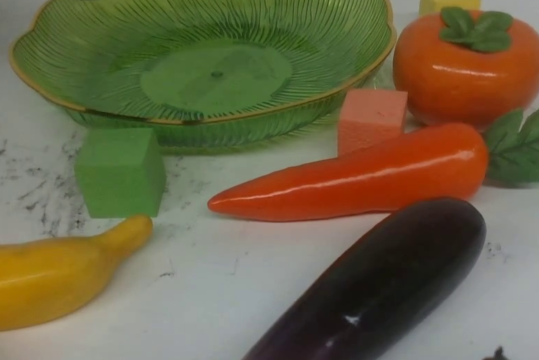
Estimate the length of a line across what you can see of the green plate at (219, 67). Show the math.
Real size ~ 21.1 cm
Edges: (14, 68), (377, 68)
Size in pixels = 377 - 14 = 363 px
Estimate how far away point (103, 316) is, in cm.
28.8
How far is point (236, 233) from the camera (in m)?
0.33
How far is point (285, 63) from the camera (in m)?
0.45
